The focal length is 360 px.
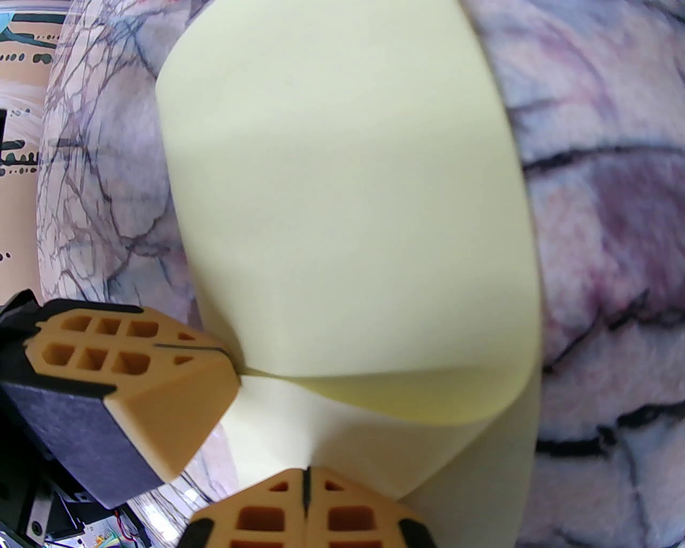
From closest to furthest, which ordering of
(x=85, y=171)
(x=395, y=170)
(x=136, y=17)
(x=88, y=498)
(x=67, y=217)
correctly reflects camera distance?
(x=395, y=170), (x=88, y=498), (x=136, y=17), (x=85, y=171), (x=67, y=217)

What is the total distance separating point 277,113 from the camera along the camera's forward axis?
0.081 metres

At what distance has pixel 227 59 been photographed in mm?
91

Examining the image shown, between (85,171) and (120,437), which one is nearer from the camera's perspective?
(120,437)

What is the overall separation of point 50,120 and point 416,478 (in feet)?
1.669

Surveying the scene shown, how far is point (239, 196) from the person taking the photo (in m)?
0.094

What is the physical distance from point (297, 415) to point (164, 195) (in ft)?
0.300

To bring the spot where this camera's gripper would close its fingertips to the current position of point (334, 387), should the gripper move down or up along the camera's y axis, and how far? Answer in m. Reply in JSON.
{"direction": "up", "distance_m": 0.023}

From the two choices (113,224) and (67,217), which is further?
(67,217)

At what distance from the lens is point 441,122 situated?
0.057 meters

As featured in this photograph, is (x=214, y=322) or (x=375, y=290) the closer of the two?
(x=375, y=290)

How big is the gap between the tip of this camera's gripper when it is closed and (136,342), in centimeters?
6.1

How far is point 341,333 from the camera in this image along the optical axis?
3.13 inches

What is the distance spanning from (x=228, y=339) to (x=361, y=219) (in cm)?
5.8

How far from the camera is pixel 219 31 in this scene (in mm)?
92

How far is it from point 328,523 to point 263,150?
0.087 metres

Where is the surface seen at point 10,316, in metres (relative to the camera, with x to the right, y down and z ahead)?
(-0.103, 0.013, 0.089)

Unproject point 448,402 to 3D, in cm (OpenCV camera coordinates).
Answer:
(2.7, 2.5, 6.4)

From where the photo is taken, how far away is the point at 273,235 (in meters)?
0.088

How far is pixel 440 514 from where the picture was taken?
6.7 centimetres

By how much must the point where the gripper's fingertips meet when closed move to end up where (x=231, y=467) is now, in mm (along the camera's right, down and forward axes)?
(-33, 26, 34)

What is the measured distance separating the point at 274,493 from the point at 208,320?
0.060 m

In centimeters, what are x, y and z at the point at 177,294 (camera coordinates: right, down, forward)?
(-4.9, 0.6, 12.7)

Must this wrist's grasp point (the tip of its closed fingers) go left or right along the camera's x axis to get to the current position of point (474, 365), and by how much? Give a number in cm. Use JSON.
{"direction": "right", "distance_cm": 2.8}

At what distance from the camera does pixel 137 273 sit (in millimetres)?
150

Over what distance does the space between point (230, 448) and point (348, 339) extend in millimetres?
74

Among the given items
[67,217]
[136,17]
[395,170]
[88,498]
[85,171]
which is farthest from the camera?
[67,217]
